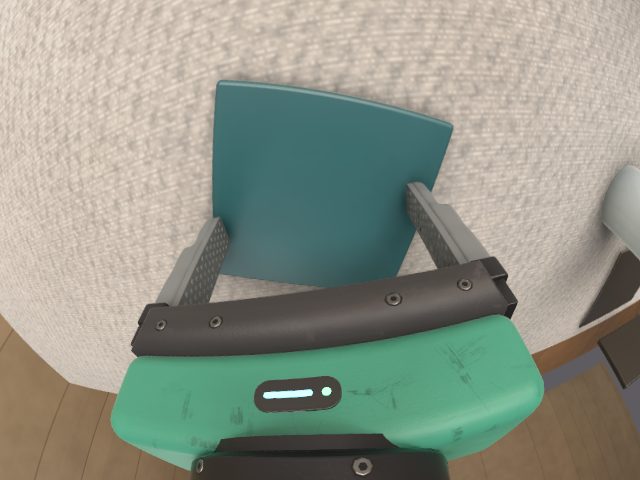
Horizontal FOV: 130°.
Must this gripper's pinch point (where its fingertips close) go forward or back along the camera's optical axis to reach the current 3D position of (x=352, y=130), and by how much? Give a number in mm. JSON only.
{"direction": "back", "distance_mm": 27}

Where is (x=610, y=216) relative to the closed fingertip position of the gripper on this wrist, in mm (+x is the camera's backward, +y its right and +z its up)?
(3, 274, 6)

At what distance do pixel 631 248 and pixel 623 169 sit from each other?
73 mm

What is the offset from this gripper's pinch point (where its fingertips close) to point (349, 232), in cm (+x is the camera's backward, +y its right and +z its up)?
(-0.9, 2.2, -1.1)

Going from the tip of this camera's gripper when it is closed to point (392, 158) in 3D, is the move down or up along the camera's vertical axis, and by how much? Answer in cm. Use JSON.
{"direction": "up", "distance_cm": 2.9}

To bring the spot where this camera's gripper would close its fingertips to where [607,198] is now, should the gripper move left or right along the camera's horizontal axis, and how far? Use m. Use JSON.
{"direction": "right", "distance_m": 0.270}

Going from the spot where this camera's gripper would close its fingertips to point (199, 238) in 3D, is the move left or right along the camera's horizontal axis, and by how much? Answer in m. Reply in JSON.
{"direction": "left", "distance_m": 0.062}

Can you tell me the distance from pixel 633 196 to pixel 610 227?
4.6 centimetres

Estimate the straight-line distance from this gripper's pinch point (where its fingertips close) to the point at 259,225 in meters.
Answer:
0.03

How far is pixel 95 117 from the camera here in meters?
0.13

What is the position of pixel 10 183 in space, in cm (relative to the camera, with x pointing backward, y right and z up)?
(-14.0, -28.4, 5.2)

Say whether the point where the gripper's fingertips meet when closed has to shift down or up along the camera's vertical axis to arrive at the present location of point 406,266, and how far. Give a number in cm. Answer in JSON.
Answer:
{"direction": "down", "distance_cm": 3.5}

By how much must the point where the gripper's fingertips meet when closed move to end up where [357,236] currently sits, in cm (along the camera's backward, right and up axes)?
(-1.1, 2.7, -1.3)

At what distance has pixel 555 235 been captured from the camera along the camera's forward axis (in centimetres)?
18.9

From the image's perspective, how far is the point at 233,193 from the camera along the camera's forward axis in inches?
6.12

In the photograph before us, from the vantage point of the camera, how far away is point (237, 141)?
0.14 m

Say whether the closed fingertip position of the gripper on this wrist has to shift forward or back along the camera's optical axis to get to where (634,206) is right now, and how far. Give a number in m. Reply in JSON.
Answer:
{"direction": "back", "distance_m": 0.035}

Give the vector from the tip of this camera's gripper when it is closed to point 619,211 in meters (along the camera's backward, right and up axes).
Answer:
(0.017, 0.270, 0.010)

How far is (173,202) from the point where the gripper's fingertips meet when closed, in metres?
0.09

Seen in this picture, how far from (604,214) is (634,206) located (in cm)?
4.1
